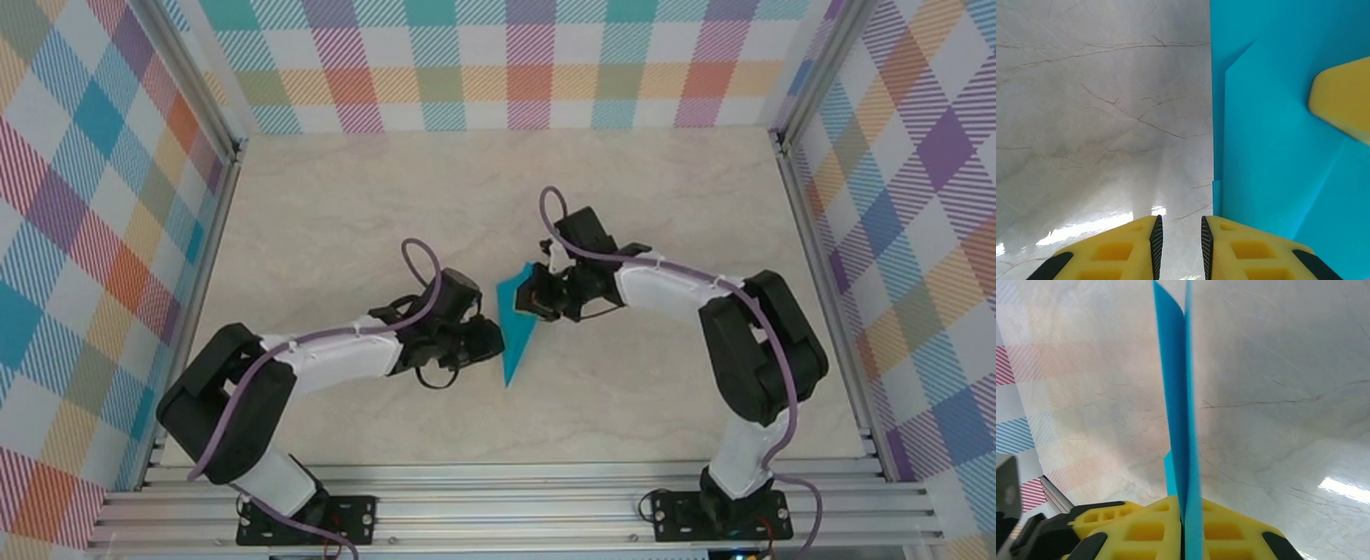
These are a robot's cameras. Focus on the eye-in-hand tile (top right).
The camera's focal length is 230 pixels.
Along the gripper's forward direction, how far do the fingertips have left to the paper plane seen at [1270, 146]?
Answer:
0.011 m
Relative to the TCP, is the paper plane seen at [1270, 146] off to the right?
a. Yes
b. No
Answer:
a.
